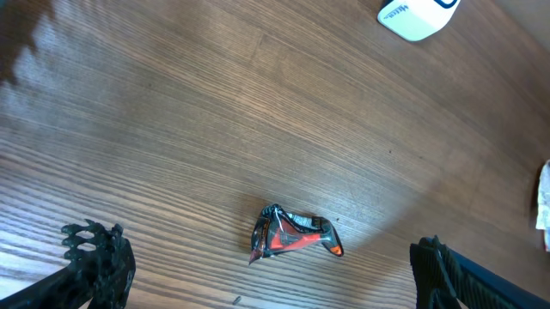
The gripper must shift which way to line up with the white scanner, left or right?
Right
If I want the jaws centered on the white scanner vertically in the wrist view, how far up or down do I go?
Up: 7 cm
From the fingertips, how far forward (along the gripper axis) is the white scanner?
Approx. 36 cm
